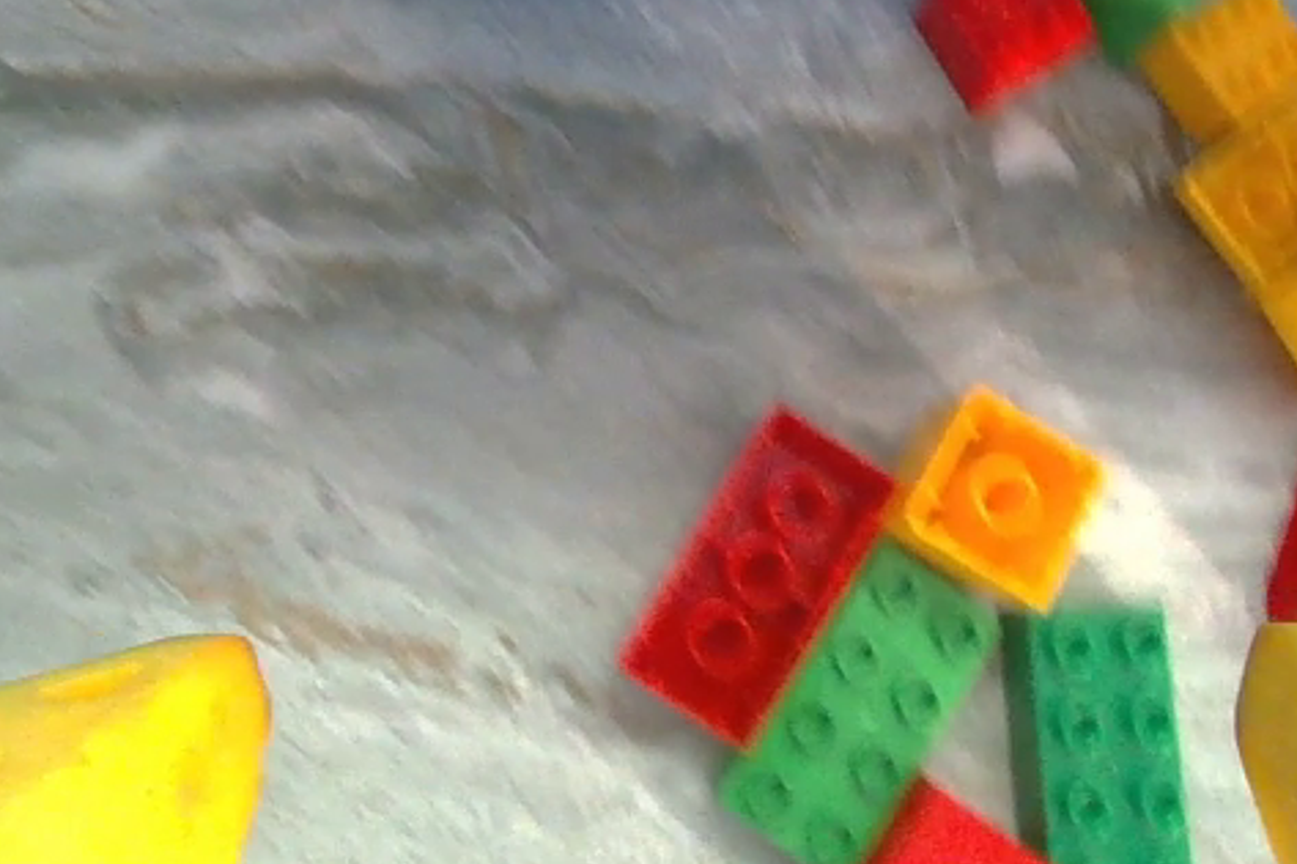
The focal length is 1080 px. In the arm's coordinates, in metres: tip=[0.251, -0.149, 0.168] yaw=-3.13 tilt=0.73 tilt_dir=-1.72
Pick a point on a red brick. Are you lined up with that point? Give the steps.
Red brick: at (755, 574)
Going straight down, the gripper lands at: (656, 631)
Gap right in the picture ~ 0.021 m
Gap up in the picture ~ 0.011 m
Picture right, in the arm's axes = (cos(yaw), sin(yaw)) = (cos(-3.13), sin(-3.13)) = (-1.000, -0.012)
Picture up, in the arm's axes = (-sin(yaw), cos(yaw)) = (0.012, -1.000)
Move = gap right * picture right + gap up * picture up = 0.021 * (-1.000, -0.012) + 0.011 * (0.012, -1.000) = (-0.021, -0.011) m
Goal = tip + move = (0.251, -0.149) + (-0.021, -0.011) = (0.230, -0.160) m
Length of the move = sqrt((-0.021)**2 + (-0.011)**2) = 0.024 m
Lined up (within 0.02 m)? 0.024 >= 0.02, so no
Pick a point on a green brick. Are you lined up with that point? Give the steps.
Green brick: at (865, 711)
Going straight down, the gripper lands at: (656, 631)
Gap right in the picture ~ 0.044 m
Gap up in the picture ~ -0.017 m
Picture right, in the arm's axes = (cos(yaw), sin(yaw)) = (cos(-3.13), sin(-3.13)) = (-1.000, -0.012)
Picture up, in the arm's axes = (-sin(yaw), cos(yaw)) = (0.012, -1.000)
Move = gap right * picture right + gap up * picture up = 0.044 * (-1.000, -0.012) + (-0.017) * (0.012, -1.000) = (-0.044, 0.016) m
Goal = tip + move = (0.251, -0.149) + (-0.044, 0.016) = (0.207, -0.133) m
Length of the move = sqrt((-0.044)**2 + 0.016**2) = 0.047 m
Lined up (within 0.02 m)? 0.047 >= 0.02, so no
